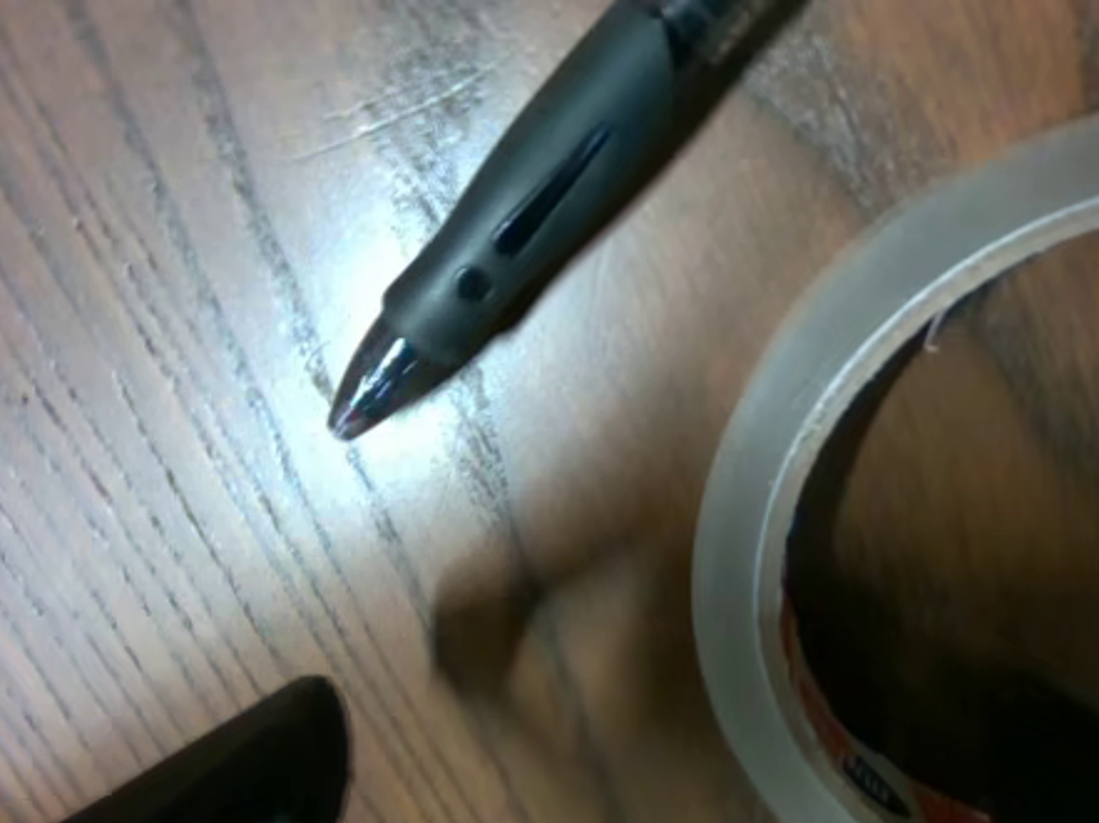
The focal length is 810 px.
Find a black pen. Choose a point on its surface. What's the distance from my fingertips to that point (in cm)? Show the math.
Where the fingertips would meet: pixel (659, 740), depth ≈ 9.5 cm
Black pen: pixel (622, 103), depth ≈ 7.4 cm
Forward = object depth − fingertip depth = 7.4 − 9.5 = -2.1 cm
Right of the fingertips ≈ -0.3 cm
Down from the fingertips ≈ -6.6 cm
Total distance = √(forward² + right² + down²) = √((-2.1)² + (-0.3)² + (-6.6)²) = 6.9 cm
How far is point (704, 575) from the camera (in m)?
0.089
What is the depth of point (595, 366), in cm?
9.0
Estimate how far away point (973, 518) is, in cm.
8.8
